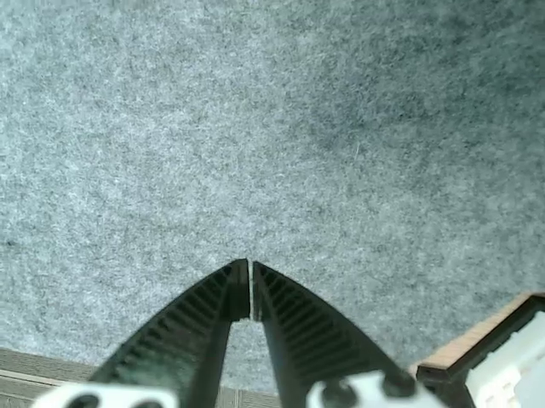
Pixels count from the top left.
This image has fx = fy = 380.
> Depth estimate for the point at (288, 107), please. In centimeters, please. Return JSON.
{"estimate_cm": 17.3}
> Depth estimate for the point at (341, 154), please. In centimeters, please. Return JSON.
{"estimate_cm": 17.7}
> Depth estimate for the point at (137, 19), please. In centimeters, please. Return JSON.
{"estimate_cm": 17.0}
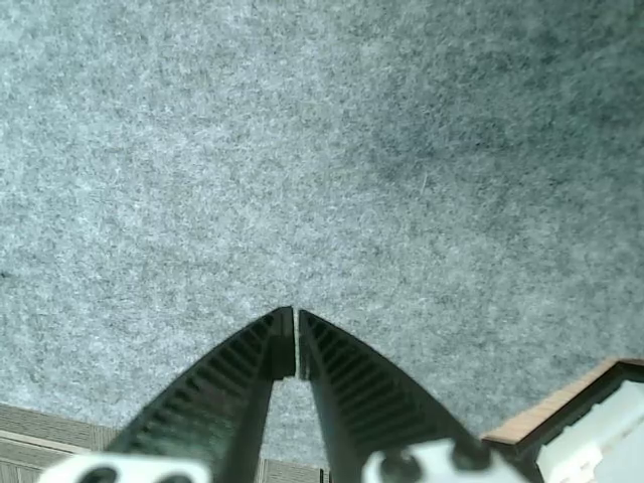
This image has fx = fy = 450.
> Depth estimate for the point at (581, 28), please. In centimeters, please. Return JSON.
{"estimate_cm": 15.3}
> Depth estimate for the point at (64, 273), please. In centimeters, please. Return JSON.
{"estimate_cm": 21.1}
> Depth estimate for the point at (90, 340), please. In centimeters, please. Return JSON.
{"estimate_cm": 22.2}
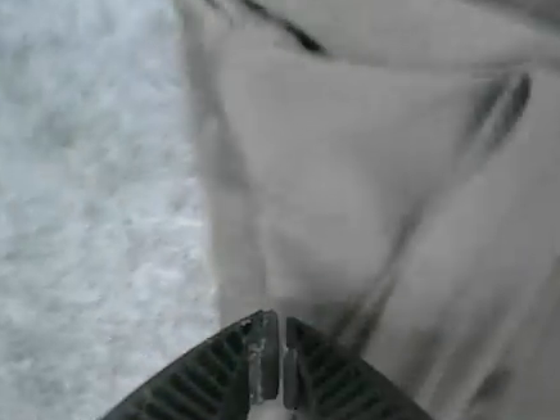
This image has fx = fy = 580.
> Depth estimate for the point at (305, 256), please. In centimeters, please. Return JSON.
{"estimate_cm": 13.9}
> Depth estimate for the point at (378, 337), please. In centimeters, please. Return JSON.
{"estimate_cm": 14.5}
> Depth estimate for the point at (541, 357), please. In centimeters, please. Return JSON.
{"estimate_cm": 14.5}
